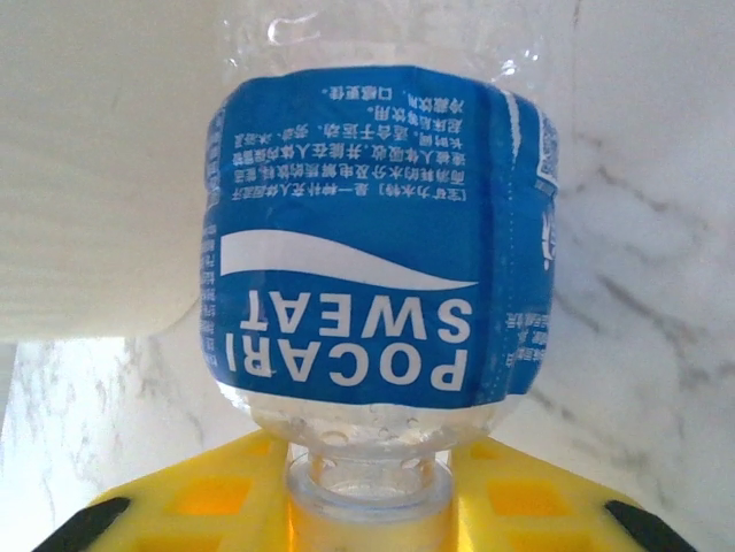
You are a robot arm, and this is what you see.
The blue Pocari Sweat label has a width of 5.2 centimetres.
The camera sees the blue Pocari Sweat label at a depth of 5.9 centimetres.
